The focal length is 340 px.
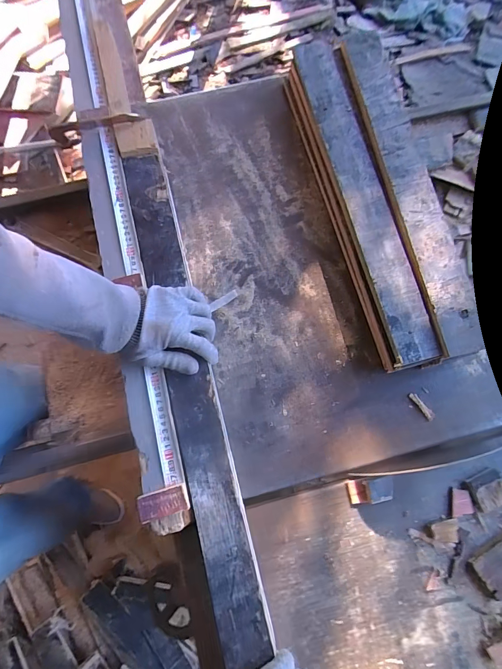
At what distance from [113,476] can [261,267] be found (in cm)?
95.2

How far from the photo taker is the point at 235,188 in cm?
60.8

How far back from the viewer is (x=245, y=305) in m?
0.56

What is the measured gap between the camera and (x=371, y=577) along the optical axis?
48.7cm

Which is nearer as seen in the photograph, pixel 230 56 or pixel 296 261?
pixel 296 261

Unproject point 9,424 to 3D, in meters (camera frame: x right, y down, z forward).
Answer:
(-0.363, 0.135, 0.516)

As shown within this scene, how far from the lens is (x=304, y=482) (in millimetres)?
512

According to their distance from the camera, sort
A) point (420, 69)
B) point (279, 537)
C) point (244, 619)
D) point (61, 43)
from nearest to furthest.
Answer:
point (244, 619), point (279, 537), point (61, 43), point (420, 69)

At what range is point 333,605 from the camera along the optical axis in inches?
18.96

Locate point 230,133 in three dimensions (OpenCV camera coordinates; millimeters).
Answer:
(-38, -365, 623)

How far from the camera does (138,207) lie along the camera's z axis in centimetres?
54.0

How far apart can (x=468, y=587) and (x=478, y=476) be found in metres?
0.15

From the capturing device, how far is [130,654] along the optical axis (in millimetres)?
1053

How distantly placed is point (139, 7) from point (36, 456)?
64.38 inches

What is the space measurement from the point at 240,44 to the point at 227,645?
191.4cm

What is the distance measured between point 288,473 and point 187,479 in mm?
153

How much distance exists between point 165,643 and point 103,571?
11.18 inches

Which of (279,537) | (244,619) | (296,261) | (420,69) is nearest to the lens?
(244,619)

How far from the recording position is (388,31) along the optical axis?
152.4 centimetres

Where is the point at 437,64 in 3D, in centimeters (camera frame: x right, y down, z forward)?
(79.7, -115.3, 147.1)

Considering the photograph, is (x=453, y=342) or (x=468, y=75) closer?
(x=453, y=342)

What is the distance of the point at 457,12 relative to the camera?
1.59 meters

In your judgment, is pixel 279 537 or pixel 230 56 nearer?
pixel 279 537
